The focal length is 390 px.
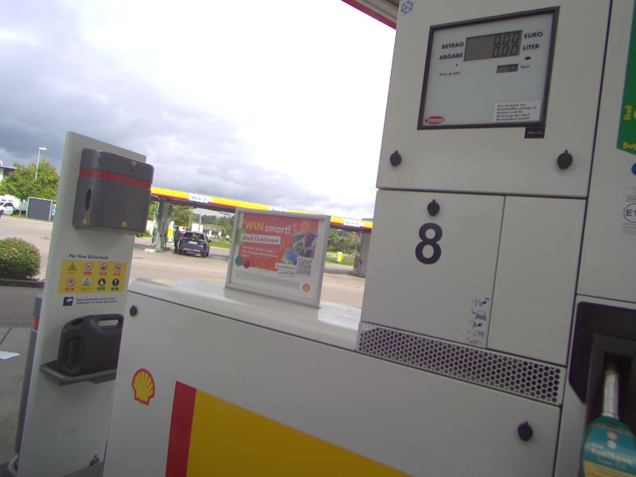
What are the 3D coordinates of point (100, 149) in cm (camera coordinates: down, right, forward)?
(-45, -114, 210)

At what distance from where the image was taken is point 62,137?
75.3 inches

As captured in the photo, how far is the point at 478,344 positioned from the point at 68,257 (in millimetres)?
15141

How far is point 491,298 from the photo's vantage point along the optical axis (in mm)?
24366

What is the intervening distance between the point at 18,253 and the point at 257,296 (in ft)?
20.4

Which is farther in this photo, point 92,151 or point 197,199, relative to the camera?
point 197,199

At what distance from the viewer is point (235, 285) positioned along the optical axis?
47.3 feet

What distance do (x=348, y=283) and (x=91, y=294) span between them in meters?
15.5

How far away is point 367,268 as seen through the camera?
28.4 meters

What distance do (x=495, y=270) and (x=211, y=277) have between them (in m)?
20.1

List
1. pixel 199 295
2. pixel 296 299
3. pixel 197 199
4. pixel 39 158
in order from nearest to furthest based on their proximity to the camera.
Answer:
pixel 199 295, pixel 296 299, pixel 197 199, pixel 39 158

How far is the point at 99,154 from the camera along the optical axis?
6.58ft

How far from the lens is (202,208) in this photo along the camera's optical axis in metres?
29.7

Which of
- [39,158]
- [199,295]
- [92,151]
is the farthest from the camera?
[39,158]

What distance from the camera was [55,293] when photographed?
7786mm

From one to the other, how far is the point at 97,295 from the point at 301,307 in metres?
5.29

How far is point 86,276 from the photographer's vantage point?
38.4ft

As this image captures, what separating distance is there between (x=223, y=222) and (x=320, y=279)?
21.1 m

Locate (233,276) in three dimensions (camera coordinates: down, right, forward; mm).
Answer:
(1594, -3688, 17171)

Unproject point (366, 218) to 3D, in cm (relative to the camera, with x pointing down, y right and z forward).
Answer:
(-157, 396, 3178)

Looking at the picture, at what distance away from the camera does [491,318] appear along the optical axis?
15.3 m

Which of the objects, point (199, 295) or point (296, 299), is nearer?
point (199, 295)

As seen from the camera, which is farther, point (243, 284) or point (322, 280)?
point (322, 280)
